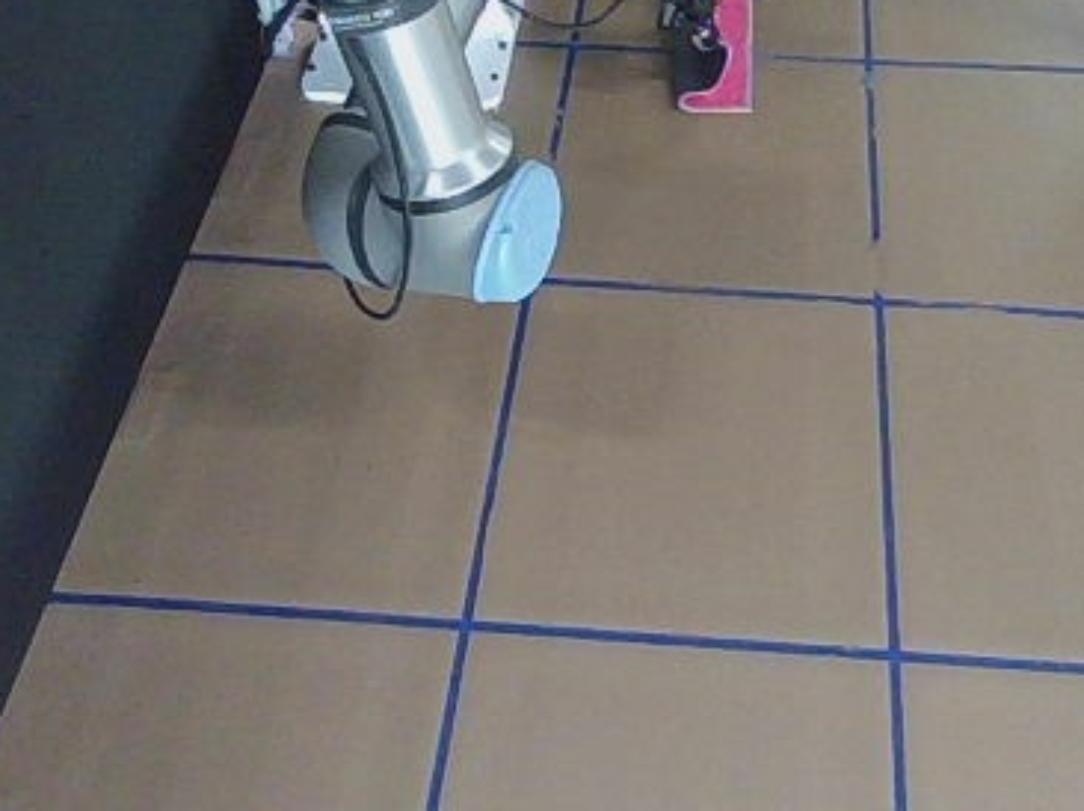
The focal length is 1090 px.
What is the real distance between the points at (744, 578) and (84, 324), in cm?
79.2
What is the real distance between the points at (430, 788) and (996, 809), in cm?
48.5
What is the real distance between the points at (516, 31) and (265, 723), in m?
0.91
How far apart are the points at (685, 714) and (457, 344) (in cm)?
46.8
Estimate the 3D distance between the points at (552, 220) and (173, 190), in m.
0.76
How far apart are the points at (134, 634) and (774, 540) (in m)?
0.61
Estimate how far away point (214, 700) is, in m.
0.98
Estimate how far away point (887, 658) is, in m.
1.01
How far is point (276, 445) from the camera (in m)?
1.13
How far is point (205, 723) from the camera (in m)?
0.97
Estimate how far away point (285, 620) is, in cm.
102.8
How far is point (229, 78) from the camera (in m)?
1.55
